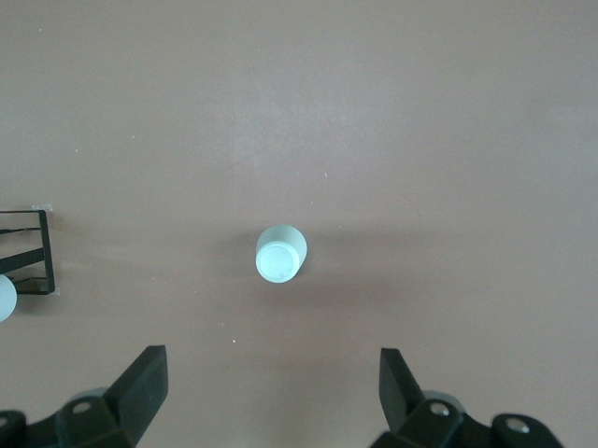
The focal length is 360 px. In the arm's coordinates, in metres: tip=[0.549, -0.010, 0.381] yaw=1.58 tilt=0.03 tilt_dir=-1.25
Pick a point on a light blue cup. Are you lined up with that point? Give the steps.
Light blue cup: pixel (281, 251)
Where the gripper would land: (298, 236)
Offset right in the picture: about -0.019 m
Offset up in the picture: about -0.010 m
Picture right, in the arm's axes = (cos(yaw), sin(yaw)) = (cos(1.58), sin(1.58)) = (-0.009, 1.000)
Picture up, in the arm's axes = (-sin(yaw), cos(yaw)) = (-1.000, -0.009)
Move = offset right * picture right + offset up * picture up = -0.019 * (-0.009, 1.000) + (-0.010) * (-1.000, -0.009) = (0.010, -0.019) m
Target = tip + move = (0.549, -0.010) + (0.010, -0.019) = (0.559, -0.029) m
Distance to move = sqrt(0.010^2 + (-0.019)^2) = 0.021 m
Lined up (within 0.02 m)? 0.021 >= 0.02, so no
